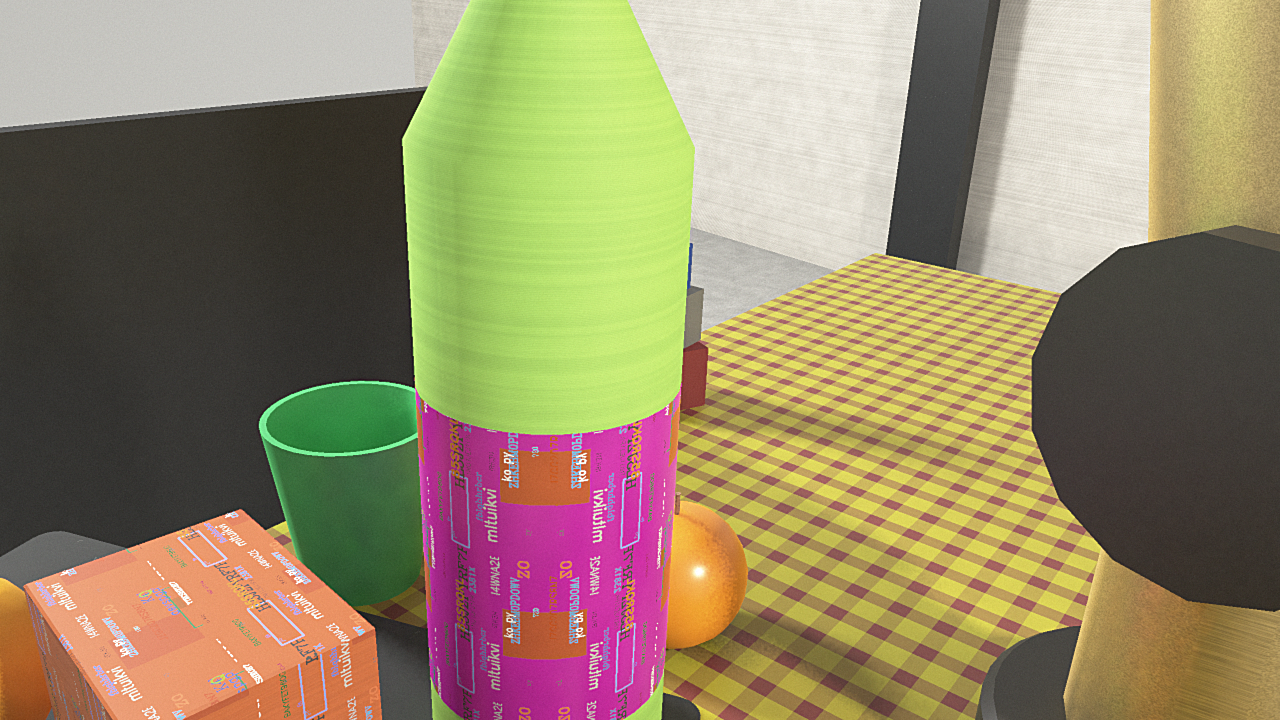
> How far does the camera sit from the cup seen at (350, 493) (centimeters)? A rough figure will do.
Approx. 43 cm
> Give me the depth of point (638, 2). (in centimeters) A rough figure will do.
Approx. 388 cm
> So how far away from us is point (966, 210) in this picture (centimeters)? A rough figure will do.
Approx. 305 cm
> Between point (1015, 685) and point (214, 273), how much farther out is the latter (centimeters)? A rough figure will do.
Approx. 43 cm
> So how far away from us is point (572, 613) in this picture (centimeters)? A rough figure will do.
Approx. 32 cm
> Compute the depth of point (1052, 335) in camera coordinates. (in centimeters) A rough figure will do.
Approx. 30 cm
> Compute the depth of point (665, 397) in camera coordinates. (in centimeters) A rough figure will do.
Approx. 31 cm
